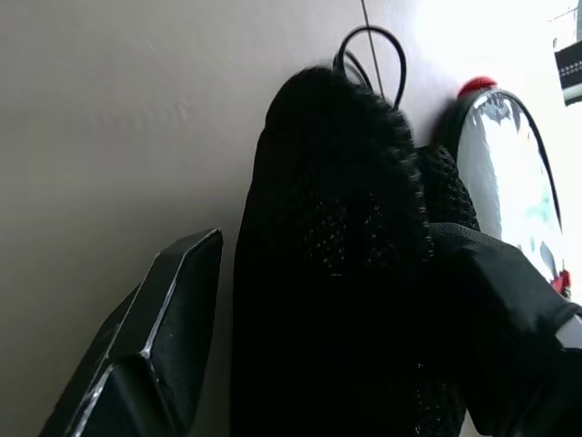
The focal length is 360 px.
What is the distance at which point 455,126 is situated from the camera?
210mm

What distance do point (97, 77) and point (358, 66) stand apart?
11.8 centimetres

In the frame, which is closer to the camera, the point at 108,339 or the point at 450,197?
the point at 108,339

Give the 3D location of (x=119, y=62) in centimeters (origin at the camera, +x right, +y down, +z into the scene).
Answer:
(-4.7, -4.5, 10.3)

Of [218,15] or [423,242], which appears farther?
[218,15]

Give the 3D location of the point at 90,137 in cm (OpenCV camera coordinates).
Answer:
(-5.0, -2.2, 9.5)

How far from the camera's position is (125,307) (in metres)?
0.065

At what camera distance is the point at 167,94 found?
0.363 ft

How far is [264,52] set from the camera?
0.446 ft

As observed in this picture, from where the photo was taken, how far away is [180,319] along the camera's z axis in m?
0.068

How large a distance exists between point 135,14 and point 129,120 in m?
0.034

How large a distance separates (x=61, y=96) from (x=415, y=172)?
0.288ft

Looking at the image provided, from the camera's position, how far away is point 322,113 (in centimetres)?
8.0

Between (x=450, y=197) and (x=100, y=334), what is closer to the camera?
(x=100, y=334)

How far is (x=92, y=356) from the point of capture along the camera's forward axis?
58mm

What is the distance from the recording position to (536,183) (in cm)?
24.9

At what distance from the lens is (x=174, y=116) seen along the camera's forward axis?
0.363 feet

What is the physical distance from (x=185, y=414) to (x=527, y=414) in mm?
60

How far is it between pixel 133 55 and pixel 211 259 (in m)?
0.065

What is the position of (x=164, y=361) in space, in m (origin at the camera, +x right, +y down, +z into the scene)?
(-0.020, 0.023, 0.061)
